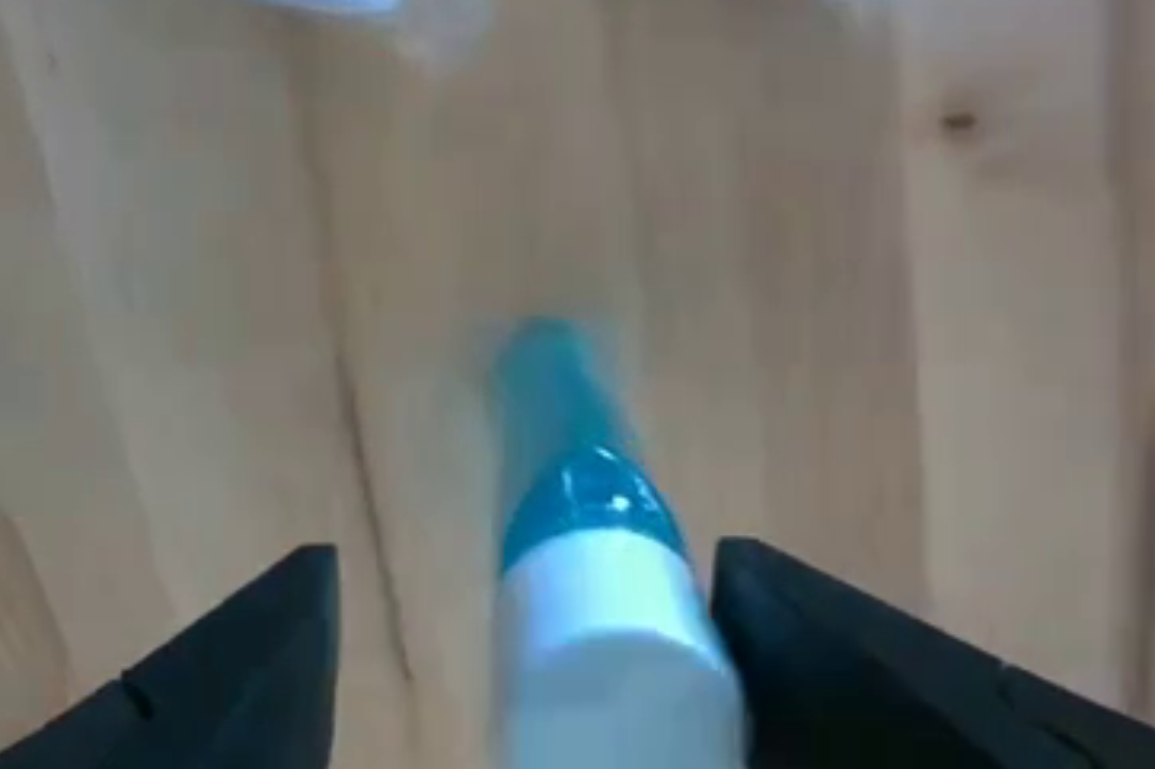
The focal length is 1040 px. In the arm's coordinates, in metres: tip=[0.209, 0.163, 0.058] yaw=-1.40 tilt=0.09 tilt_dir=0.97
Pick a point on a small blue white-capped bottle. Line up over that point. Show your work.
Small blue white-capped bottle: at (601, 652)
Where the gripper would land: (547, 594)
Offset right in the image ≈ 0.004 m
Offset up in the image ≈ 0.002 m
Image right, in the arm's axes = (cos(yaw), sin(yaw)) = (cos(-1.40), sin(-1.40)) = (0.170, -0.985)
Image up, in the arm's axes = (-sin(yaw), cos(yaw)) = (0.985, 0.170)
Move = offset right * image right + offset up * image up = 0.004 * (0.170, -0.985) + 0.002 * (0.985, 0.170) = (0.003, -0.004) m
Target = tip + move = (0.209, 0.163) + (0.003, -0.004) = (0.212, 0.159) m
Length of the move = sqrt(0.003^2 + (-0.004)^2) = 0.005 m
Lined up before the move (within 0.02 m)? 0.005 < 0.02, so yes
